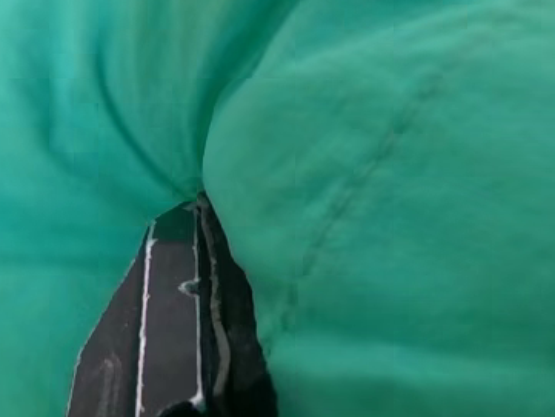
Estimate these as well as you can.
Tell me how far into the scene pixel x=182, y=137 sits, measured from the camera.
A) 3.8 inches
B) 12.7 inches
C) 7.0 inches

A

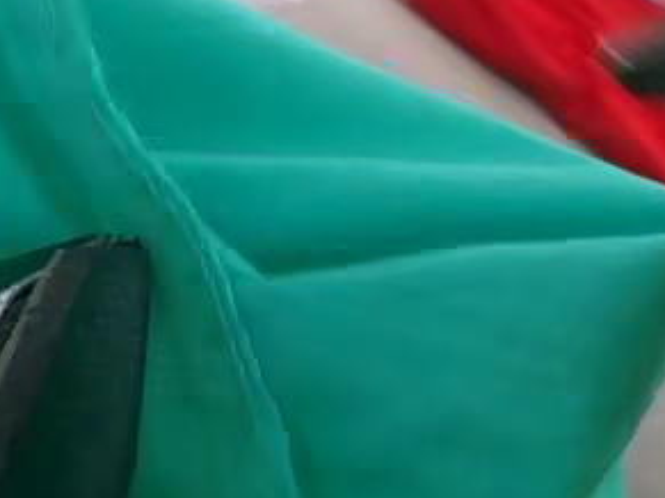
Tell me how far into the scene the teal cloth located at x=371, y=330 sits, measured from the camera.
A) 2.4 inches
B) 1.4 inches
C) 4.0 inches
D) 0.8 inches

C

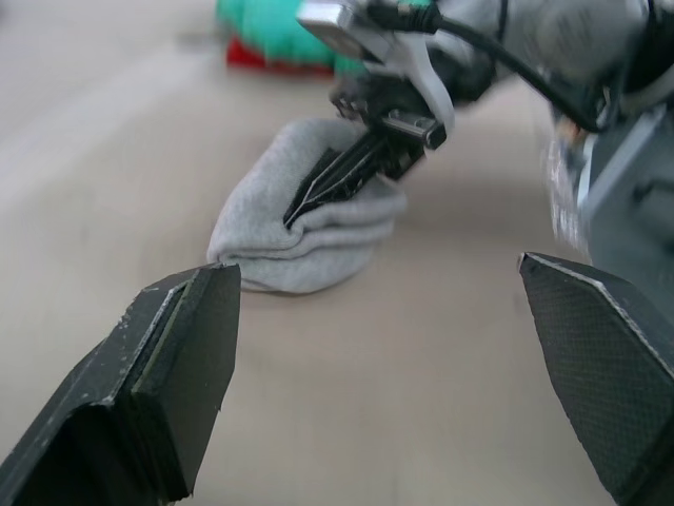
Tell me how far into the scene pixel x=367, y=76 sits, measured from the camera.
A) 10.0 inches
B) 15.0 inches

A

